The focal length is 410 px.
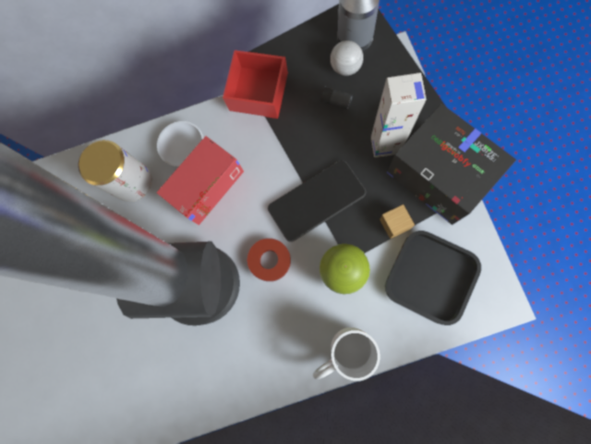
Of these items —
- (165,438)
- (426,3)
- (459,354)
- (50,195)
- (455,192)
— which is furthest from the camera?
(426,3)

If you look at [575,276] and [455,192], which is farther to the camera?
[575,276]

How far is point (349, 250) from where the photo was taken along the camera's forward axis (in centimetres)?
62.5

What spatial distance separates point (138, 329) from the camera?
0.690 metres

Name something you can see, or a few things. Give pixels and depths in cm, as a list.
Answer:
- block [396, 221]: 65.6 cm
- box [201, 180]: 66.4 cm
- phone [316, 201]: 70.1 cm

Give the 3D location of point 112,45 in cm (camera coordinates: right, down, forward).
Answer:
(-44.0, -42.2, 99.4)

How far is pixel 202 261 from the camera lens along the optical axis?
1.713 ft

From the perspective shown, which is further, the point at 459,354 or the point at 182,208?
the point at 459,354

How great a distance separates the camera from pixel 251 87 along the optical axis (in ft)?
2.485

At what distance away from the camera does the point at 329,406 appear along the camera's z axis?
1.233 meters

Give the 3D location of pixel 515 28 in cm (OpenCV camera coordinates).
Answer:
(88.3, -77.6, 165.9)

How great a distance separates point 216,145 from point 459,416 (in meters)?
0.680

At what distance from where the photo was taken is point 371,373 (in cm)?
56.4

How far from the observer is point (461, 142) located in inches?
24.42

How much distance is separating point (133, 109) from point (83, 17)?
386 millimetres

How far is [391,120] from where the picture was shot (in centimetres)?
57.6

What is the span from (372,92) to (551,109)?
1.206m

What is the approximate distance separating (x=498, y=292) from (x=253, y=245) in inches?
15.76
